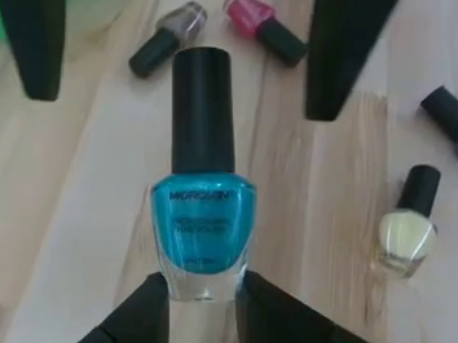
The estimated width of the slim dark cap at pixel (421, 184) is 1.5 cm.
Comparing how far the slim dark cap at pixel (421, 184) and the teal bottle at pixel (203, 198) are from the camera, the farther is the slim dark cap.
